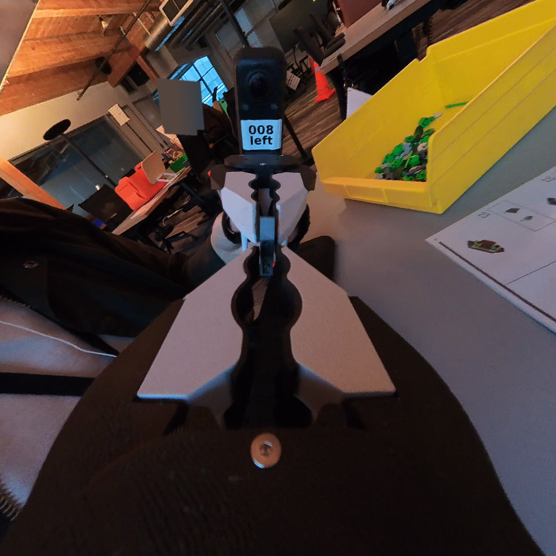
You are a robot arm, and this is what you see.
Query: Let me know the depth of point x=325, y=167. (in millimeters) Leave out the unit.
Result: 433
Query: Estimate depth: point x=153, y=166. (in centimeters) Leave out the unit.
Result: 265.7
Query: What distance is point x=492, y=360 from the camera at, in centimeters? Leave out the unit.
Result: 19.5
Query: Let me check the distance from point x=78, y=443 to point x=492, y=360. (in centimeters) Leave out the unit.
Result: 24.4
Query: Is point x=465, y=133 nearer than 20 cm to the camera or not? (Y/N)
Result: N.
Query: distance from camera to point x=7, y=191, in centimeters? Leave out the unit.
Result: 378.6
